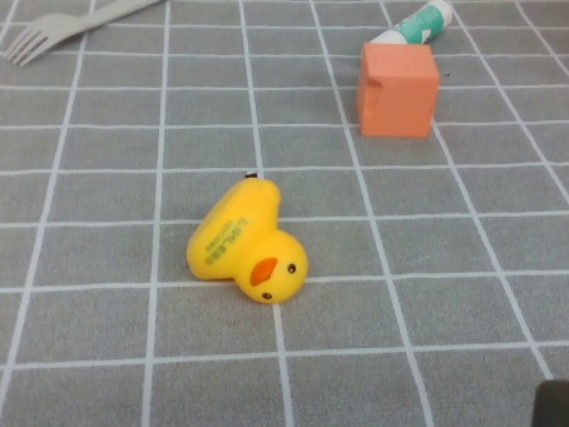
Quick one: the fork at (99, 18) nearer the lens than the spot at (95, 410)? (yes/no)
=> No.
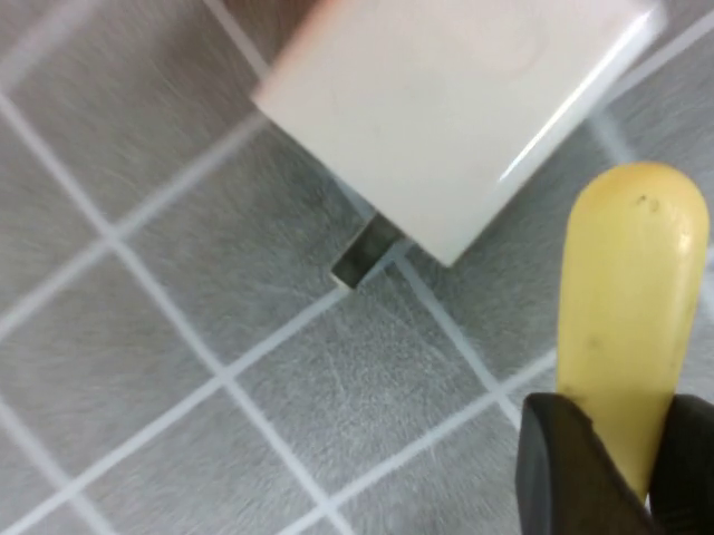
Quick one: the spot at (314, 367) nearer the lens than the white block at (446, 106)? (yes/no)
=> No.
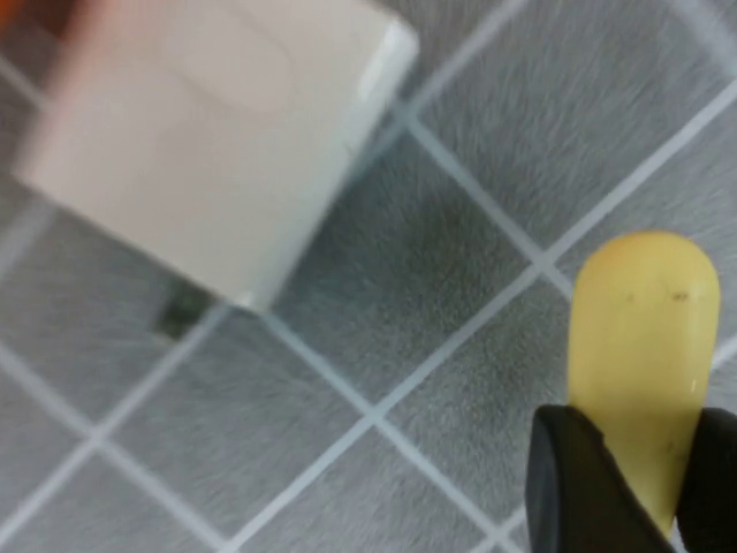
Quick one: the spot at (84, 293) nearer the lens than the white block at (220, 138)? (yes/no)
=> No.
